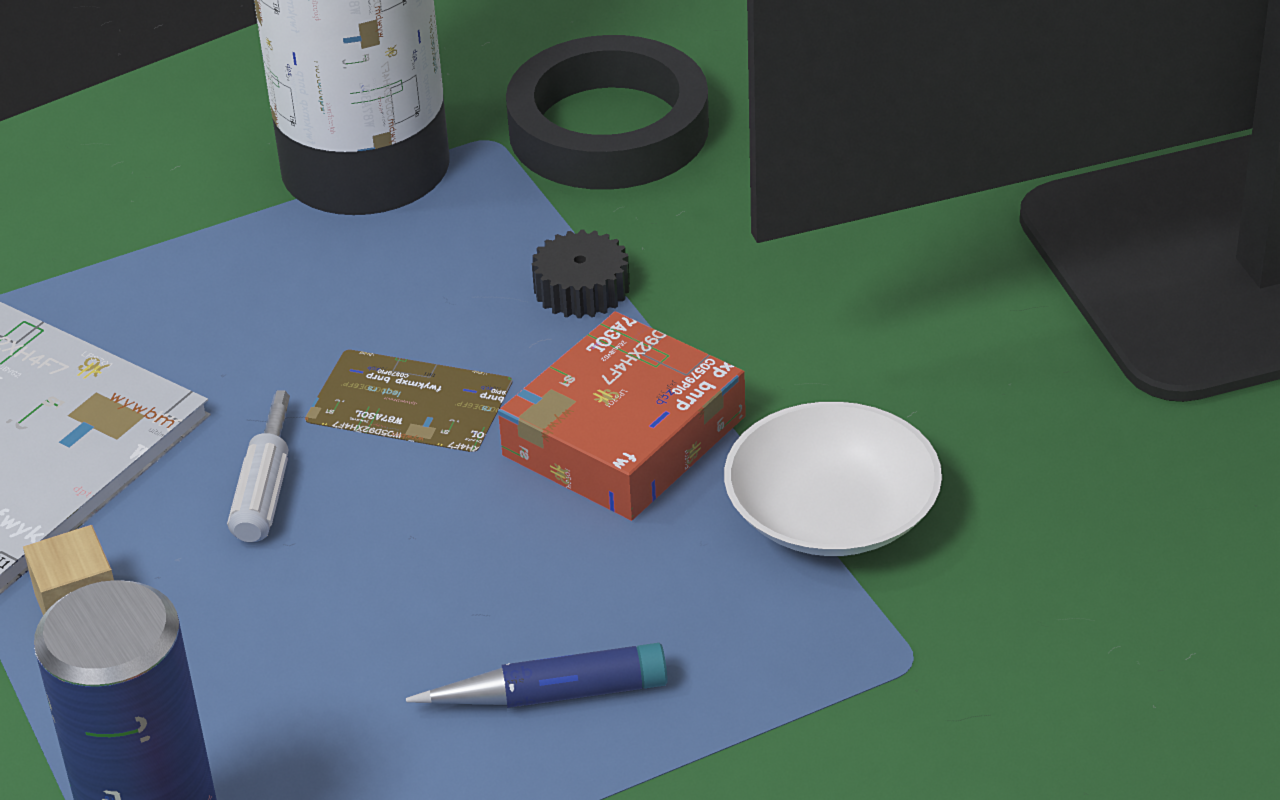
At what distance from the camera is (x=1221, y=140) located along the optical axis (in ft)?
4.775

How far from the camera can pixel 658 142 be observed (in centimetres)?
143.4

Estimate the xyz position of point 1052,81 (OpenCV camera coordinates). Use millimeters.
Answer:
(184, -142, 1262)

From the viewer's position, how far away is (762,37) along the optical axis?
1.196 metres

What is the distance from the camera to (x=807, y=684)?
1.180 meters

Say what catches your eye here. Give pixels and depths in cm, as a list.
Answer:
- bowl [832, 477]: 126.9 cm
- card [409, 400]: 132.5 cm

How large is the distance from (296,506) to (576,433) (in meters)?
0.132

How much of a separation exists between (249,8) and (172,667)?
2209mm

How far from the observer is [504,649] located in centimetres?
120.2

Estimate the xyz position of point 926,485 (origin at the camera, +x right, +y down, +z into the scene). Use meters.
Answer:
(0.126, 0.038, 1.242)

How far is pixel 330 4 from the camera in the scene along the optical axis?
4.434ft

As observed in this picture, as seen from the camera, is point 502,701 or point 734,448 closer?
point 502,701

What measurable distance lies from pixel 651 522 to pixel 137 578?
0.749ft

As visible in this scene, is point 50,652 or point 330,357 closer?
point 50,652

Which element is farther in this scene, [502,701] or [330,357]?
[330,357]

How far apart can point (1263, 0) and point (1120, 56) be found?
7.0 centimetres

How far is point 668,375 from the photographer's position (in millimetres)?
1287

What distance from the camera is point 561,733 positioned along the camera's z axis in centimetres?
116.5
